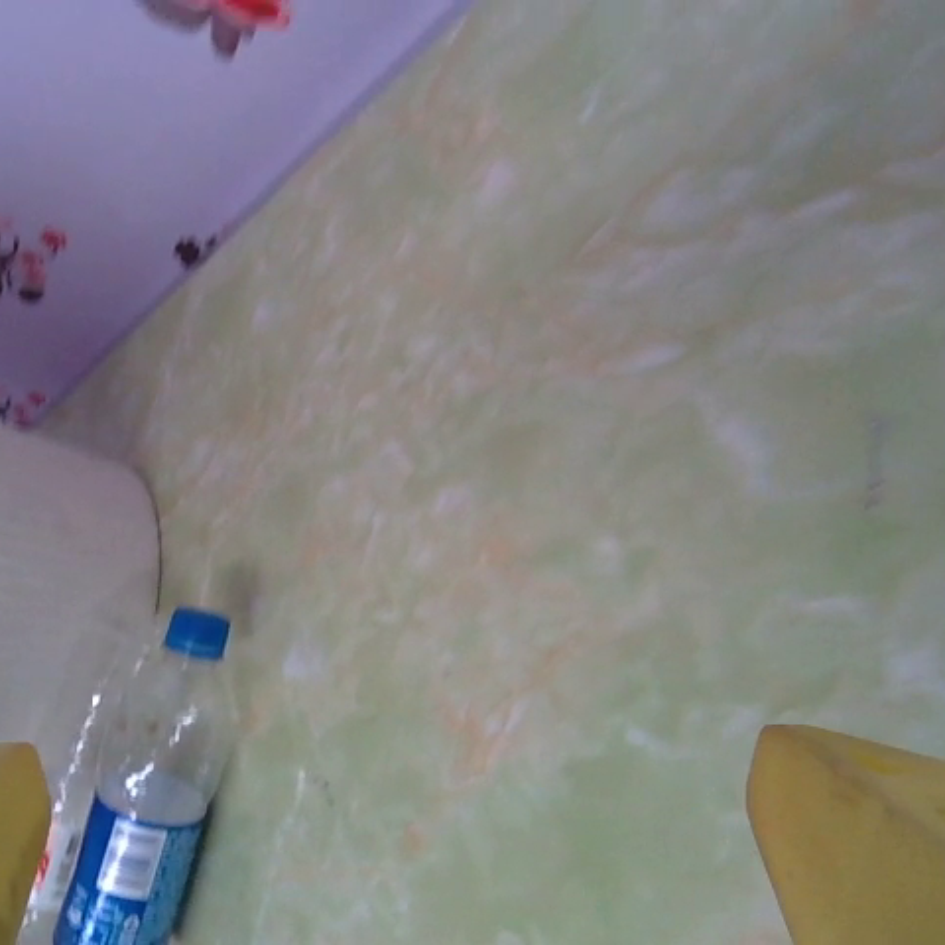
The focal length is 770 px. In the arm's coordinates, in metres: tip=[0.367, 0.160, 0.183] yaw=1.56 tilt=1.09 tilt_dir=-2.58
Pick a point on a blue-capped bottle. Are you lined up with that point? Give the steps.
Blue-capped bottle: pixel (168, 739)
Going straight down, the gripper lands at: (862, 780)
Gap right in the image: about -0.300 m
Gap up in the image: about 0.031 m
Image right, in the arm's axes = (cos(yaw), sin(yaw)) = (cos(1.56), sin(1.56)) = (0.011, 1.000)
Image up, in the arm's axes = (-sin(yaw), cos(yaw)) = (-1.000, 0.011)
Move = gap right * image right + gap up * image up = -0.300 * (0.011, 1.000) + 0.031 * (-1.000, 0.011) = (-0.034, -0.300) m
Goal = tip + move = (0.367, 0.160) + (-0.034, -0.300) = (0.333, -0.140) m
Distance to move = sqrt((-0.034)^2 + (-0.300)^2) = 0.302 m
Lined up (within 0.02 m)? 0.302 >= 0.02, so no
